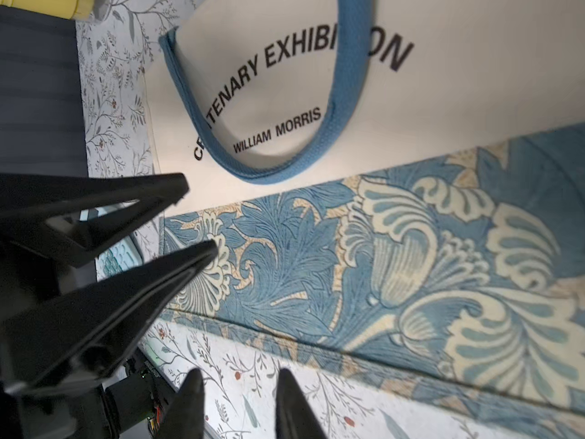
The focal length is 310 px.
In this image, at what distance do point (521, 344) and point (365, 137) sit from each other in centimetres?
11.6

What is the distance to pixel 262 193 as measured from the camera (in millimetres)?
243

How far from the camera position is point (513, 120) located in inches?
5.76

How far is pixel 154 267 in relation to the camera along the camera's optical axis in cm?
10.9

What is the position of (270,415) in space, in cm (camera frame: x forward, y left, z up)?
(28.8, 2.3, -16.8)

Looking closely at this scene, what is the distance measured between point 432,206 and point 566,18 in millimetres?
81

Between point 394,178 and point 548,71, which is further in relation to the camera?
point 394,178

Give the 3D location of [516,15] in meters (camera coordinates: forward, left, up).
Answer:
(0.138, -0.088, 0.077)

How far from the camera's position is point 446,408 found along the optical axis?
18.9 cm

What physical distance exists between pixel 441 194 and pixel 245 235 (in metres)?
0.155

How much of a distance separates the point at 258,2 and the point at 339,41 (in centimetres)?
8.7

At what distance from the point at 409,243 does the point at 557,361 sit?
7.2cm

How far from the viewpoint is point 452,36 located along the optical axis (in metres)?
0.147

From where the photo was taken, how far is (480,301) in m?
0.167

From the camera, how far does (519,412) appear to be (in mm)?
168

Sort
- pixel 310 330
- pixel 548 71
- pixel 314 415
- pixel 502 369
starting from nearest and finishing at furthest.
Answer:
1. pixel 314 415
2. pixel 548 71
3. pixel 502 369
4. pixel 310 330

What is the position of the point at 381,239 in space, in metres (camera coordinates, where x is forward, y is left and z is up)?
(0.189, -0.049, -0.010)

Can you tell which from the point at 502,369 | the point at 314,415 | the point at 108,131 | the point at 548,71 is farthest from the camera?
the point at 108,131

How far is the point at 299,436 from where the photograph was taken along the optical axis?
0.245ft

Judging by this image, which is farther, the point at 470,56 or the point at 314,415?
the point at 470,56

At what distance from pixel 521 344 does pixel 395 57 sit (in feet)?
0.454

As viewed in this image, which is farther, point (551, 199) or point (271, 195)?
point (271, 195)

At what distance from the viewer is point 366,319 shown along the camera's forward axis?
205 millimetres
